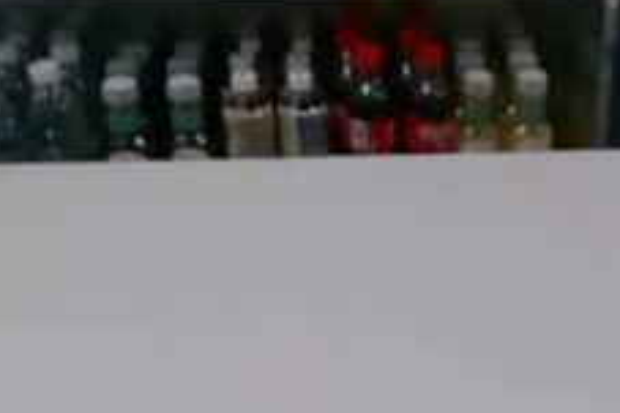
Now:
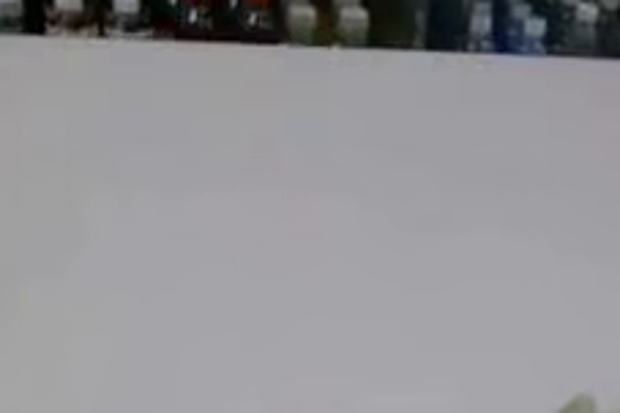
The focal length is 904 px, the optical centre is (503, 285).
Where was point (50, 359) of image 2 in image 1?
out of view
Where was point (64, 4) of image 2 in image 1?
[239, 85]
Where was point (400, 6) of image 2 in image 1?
[580, 65]
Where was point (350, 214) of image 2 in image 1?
[578, 411]
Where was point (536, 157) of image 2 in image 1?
out of view
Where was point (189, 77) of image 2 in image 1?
[364, 206]
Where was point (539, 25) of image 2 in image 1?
out of view
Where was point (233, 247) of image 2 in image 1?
out of view
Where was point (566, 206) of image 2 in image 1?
out of view
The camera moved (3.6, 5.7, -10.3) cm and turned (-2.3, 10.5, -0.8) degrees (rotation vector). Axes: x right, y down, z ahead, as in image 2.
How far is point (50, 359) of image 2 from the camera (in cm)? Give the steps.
Same point in image 1: out of view, so can't triangulate
Depth ≈ 27.9 cm
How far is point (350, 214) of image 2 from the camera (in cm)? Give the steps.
Same point in image 1: (578, 411)
Lens distortion: small
Corrected for the turn = (578, 411) rotated by (2.3, -10.5, 0.8) degrees = (410, 374)
Shift in y = 374 − 214 = 160 px
Pixels from centre = 374 − 285 = 89 px
Depth = (focal length × move down − pixels from centre × move ahead) / shift = (904 × 5.7 − 89 × (-10.3)) / 160 = (5152.8 − (-916.7)) / 160 = 6069.5 / 160 = 37.9 cm
